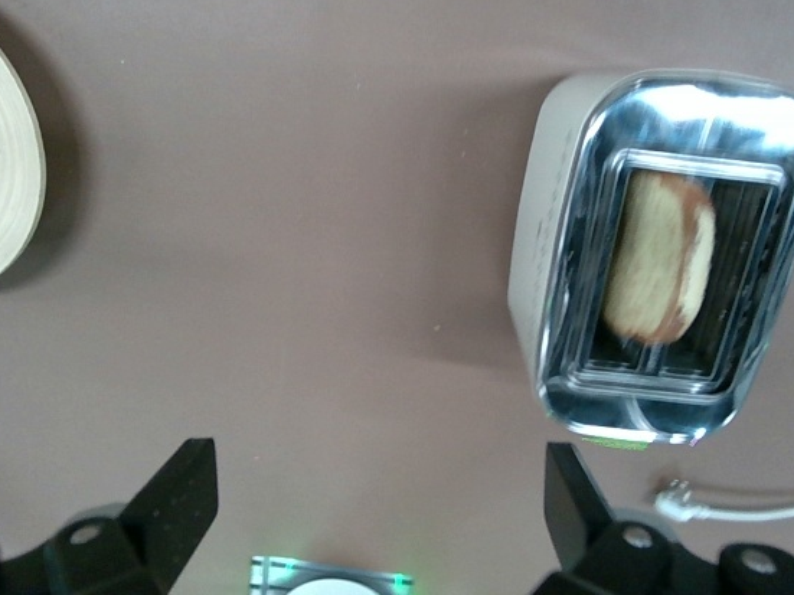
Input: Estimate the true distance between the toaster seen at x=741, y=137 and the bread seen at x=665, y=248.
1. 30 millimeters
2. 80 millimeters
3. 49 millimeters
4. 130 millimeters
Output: 2. 80 millimeters
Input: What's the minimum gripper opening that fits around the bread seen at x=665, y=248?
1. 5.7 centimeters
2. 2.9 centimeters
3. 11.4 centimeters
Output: 1. 5.7 centimeters
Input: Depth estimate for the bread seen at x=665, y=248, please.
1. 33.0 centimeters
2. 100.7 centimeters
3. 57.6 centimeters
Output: 1. 33.0 centimeters
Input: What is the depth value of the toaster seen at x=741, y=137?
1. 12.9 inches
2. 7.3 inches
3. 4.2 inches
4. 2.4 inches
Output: 1. 12.9 inches
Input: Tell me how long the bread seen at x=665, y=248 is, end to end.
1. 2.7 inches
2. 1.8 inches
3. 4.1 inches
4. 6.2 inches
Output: 3. 4.1 inches
